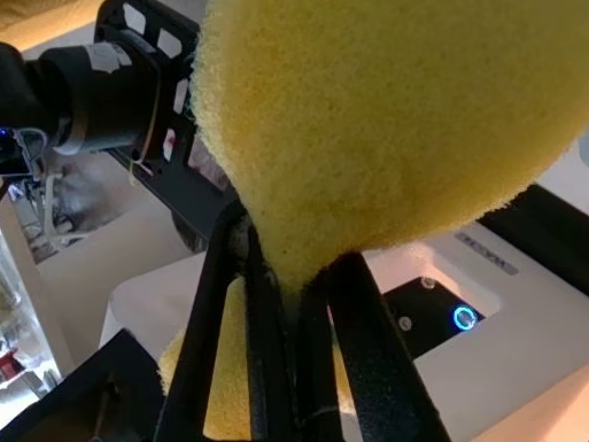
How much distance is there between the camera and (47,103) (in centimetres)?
54.2

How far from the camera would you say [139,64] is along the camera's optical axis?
0.60m

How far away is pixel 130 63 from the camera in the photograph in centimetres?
59.7

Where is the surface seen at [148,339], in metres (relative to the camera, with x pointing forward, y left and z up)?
(0.296, 0.060, -0.048)

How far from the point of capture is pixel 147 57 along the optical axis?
603 millimetres

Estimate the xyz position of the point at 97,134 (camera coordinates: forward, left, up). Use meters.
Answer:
(0.577, 0.157, 0.068)

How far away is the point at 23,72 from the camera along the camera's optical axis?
1.765 feet

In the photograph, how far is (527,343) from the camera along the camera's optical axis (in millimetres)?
383

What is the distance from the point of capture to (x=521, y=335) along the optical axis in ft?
1.27

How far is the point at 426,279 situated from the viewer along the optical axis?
0.49 m
